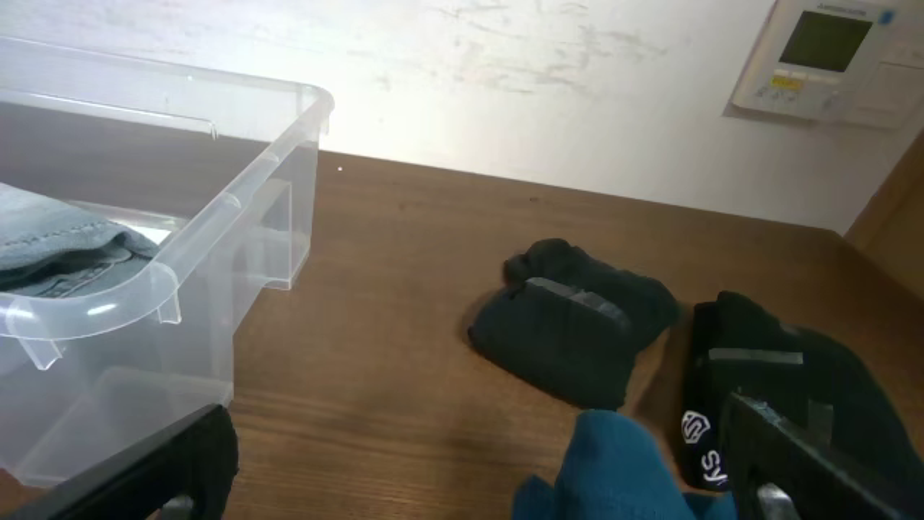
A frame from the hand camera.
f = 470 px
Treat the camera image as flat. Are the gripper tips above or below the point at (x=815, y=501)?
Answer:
above
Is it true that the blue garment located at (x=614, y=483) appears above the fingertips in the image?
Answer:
no
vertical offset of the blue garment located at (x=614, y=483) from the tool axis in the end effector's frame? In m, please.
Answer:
down by 0.063 m
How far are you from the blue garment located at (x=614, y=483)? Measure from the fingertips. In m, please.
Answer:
0.092 m
